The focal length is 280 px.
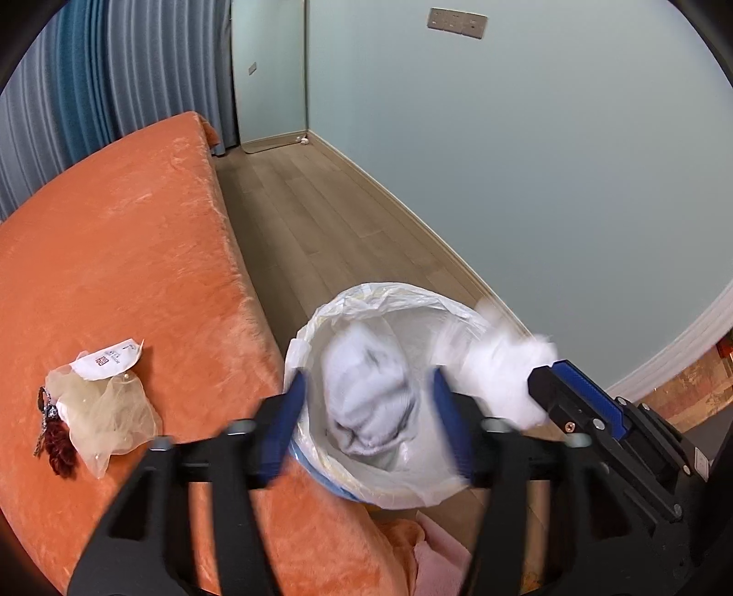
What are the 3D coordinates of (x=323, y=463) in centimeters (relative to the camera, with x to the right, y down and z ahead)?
(-3.9, 14.4, 21.3)

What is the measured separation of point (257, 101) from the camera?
4.754 ft

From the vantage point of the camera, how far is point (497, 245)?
35.33 inches

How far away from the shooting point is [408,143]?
1.05 m

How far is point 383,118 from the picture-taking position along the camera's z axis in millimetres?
1102

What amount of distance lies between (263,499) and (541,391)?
259mm

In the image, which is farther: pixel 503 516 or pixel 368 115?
pixel 368 115

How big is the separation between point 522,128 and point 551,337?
2.236 feet

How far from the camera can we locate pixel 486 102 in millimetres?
673

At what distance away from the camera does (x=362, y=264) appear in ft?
3.58

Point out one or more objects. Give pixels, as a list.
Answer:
- white printed label (110, 357)

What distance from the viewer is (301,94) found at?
1.57 meters

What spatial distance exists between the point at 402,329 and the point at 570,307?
672mm

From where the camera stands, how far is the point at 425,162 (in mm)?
1025

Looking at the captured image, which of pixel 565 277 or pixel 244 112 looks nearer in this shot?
pixel 565 277

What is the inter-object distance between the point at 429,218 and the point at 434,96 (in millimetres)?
520

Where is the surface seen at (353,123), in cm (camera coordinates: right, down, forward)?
(-7.7, -93.1, 130.1)

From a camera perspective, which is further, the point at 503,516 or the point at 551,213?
the point at 551,213
